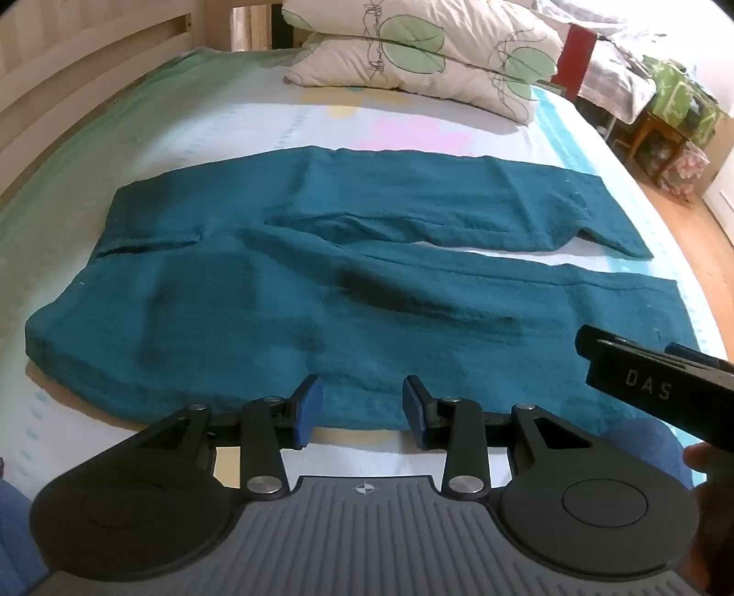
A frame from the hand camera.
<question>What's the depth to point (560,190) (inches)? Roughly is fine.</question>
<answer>18in</answer>
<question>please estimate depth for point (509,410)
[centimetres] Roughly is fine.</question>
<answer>27cm</answer>
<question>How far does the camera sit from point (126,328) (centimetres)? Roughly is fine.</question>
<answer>27cm</answer>
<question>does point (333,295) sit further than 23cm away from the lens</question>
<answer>yep</answer>
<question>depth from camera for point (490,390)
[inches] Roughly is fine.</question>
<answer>11in</answer>
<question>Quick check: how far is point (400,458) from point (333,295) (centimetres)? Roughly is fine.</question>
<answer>16cm</answer>
